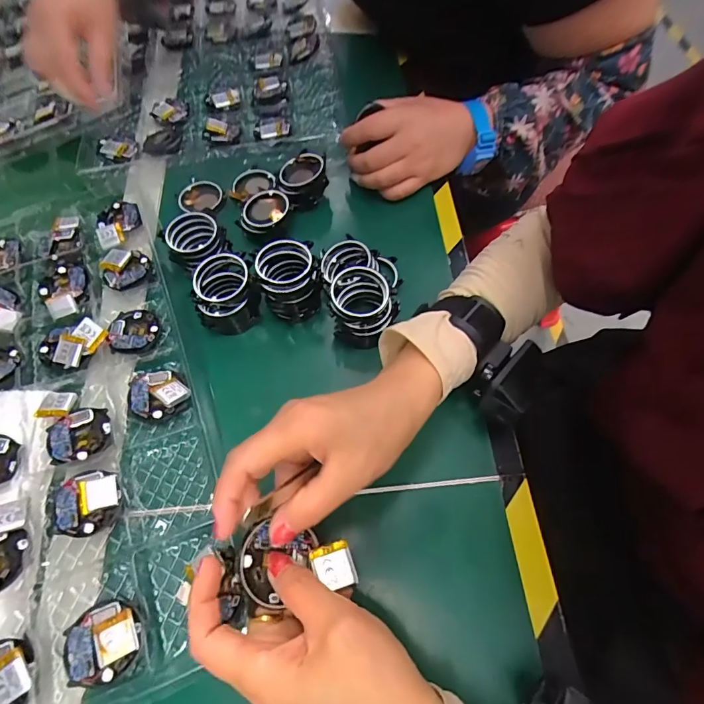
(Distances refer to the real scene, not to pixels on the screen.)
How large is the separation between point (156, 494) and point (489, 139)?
17.27 inches

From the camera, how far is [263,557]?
0.757ft

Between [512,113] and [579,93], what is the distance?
0.082 meters

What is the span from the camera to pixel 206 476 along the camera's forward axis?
0.313 m

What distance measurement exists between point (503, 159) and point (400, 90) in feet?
1.042

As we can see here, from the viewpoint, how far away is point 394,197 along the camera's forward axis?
0.430 meters

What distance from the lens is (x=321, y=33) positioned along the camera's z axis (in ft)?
1.828

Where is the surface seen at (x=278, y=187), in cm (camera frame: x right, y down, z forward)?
(-7.0, -15.8, 41.3)

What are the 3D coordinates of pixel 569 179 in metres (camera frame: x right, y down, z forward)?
(0.134, -0.106, 0.265)

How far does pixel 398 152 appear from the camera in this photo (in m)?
0.401

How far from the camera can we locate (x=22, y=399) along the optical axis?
32.5 cm

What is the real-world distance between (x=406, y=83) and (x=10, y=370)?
0.645m

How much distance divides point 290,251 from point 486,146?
0.236 metres

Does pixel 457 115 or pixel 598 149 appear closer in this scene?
pixel 598 149

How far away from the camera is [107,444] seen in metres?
0.313

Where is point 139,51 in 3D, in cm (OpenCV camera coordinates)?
(-27.5, -38.9, 55.7)

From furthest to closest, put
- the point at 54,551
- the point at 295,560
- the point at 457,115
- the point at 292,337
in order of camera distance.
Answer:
the point at 457,115 → the point at 292,337 → the point at 54,551 → the point at 295,560

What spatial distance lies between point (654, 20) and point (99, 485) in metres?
0.626

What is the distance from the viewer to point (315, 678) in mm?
186

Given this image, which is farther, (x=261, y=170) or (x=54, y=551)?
(x=261, y=170)

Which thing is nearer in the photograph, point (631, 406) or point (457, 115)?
point (631, 406)

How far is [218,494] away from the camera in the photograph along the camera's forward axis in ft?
0.725

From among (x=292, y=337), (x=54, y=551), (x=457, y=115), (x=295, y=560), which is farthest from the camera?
(x=457, y=115)
